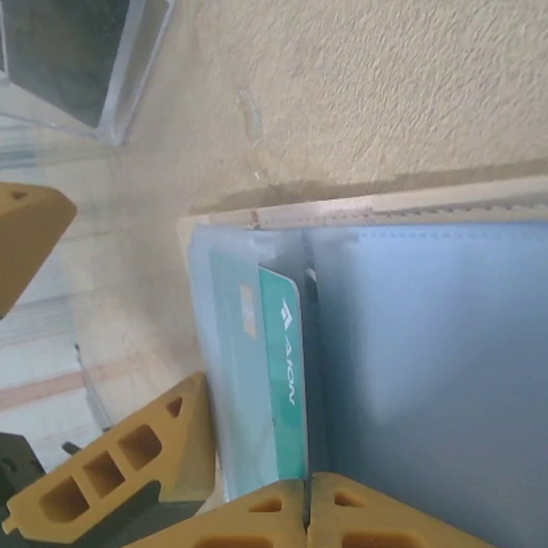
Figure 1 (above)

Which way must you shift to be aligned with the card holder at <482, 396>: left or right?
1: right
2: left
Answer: 1: right
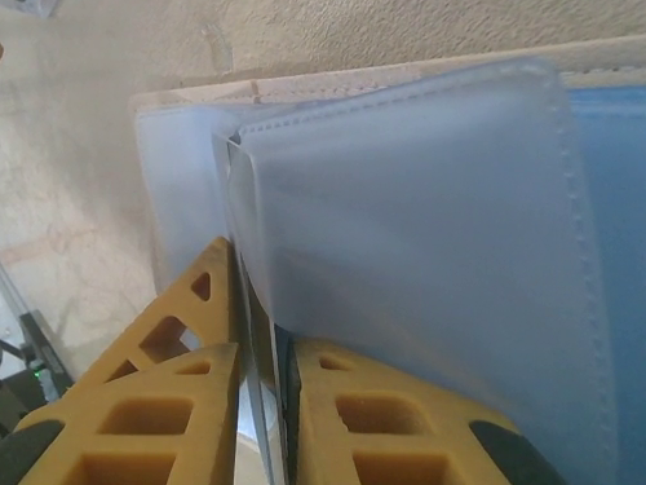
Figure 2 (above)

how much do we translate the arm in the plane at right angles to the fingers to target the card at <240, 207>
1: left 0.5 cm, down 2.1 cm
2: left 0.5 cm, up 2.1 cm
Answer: 2: left 0.5 cm, up 2.1 cm
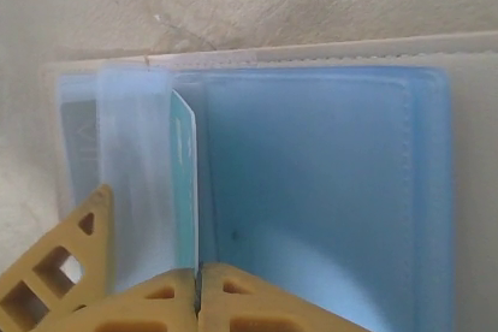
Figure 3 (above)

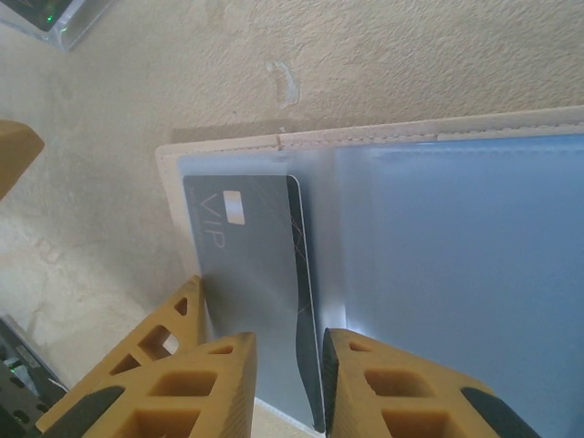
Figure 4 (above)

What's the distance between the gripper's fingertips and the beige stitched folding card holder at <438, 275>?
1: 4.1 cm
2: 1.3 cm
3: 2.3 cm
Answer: 1: 4.1 cm
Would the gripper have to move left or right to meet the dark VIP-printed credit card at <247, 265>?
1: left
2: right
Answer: 1: left
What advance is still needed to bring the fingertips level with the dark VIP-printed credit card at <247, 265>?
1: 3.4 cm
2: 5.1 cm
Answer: 1: 3.4 cm
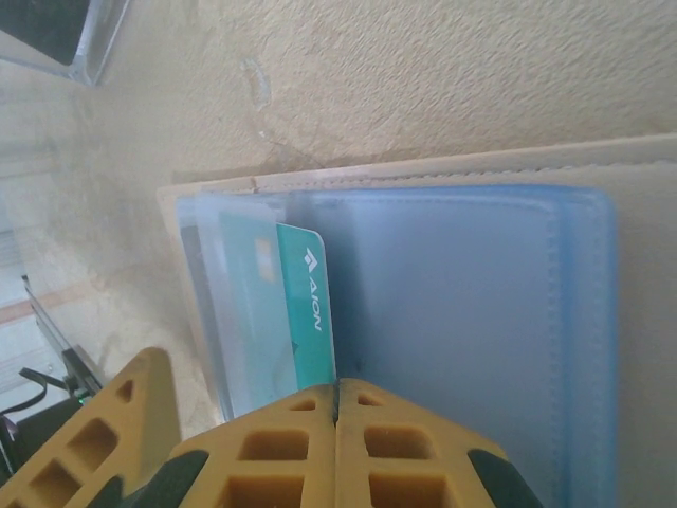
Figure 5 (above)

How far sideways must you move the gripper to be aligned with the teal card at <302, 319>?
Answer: Left 1.0 cm
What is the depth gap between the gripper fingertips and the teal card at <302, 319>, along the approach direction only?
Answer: 1.8 cm
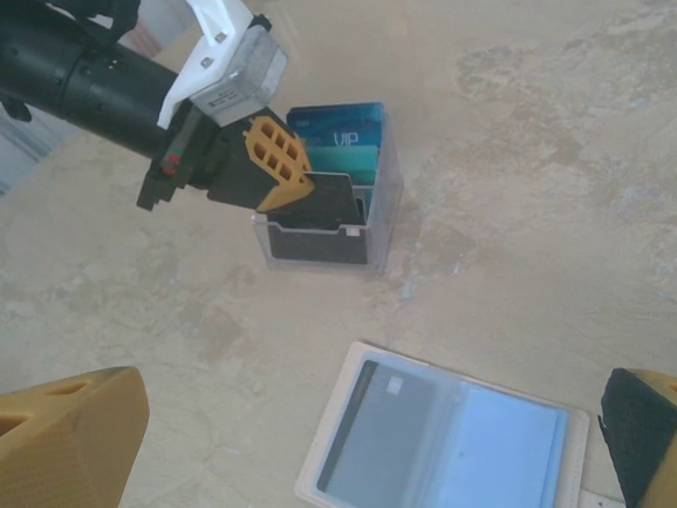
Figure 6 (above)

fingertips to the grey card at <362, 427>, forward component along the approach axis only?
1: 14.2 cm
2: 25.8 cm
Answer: 1: 14.2 cm
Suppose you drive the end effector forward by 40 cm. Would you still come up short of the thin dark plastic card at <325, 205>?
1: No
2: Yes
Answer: 1: No
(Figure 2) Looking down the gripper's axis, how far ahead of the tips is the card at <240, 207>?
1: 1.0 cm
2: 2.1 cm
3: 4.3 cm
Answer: 2: 2.1 cm
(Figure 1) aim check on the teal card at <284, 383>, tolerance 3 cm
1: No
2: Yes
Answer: 2: Yes
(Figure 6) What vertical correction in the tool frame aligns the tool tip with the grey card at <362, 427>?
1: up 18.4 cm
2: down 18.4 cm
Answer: 2: down 18.4 cm
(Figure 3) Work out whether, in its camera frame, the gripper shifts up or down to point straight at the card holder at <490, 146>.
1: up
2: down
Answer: 1: up
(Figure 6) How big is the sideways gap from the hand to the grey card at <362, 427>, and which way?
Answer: Left 0.9 cm
